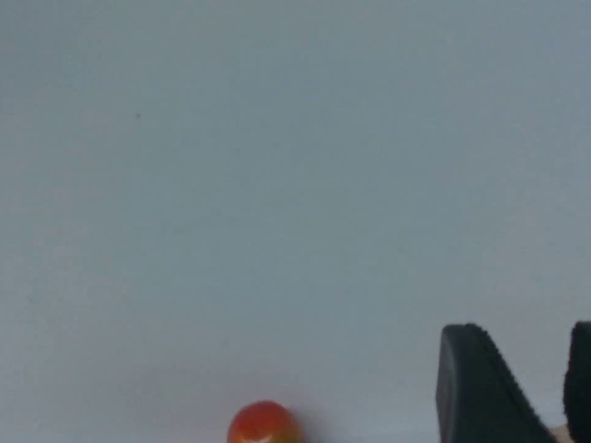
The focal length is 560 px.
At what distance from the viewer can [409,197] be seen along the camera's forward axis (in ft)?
1.864

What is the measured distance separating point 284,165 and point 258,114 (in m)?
0.058

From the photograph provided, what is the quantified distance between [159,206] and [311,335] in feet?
0.708

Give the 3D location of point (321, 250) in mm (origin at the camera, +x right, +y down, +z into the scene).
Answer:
(28, 30, 589)

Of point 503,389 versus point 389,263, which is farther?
point 389,263

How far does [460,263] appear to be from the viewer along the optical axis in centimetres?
57.6

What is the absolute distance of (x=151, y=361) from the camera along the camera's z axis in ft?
2.090

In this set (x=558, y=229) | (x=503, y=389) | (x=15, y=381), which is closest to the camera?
(x=503, y=389)

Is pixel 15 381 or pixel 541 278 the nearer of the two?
pixel 541 278

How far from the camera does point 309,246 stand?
0.589 meters

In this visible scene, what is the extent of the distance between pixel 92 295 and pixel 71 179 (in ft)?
0.432

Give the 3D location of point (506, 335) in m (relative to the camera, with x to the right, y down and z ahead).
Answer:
(0.221, 0.119, 0.585)

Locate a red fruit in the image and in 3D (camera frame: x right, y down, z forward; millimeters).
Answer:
(263,423), at (-32, 203, 557)

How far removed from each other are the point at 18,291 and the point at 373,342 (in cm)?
40.5

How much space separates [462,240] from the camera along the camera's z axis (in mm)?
571

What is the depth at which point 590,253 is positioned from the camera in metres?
0.563

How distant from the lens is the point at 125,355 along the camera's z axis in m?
0.640

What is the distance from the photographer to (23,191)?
0.612 meters
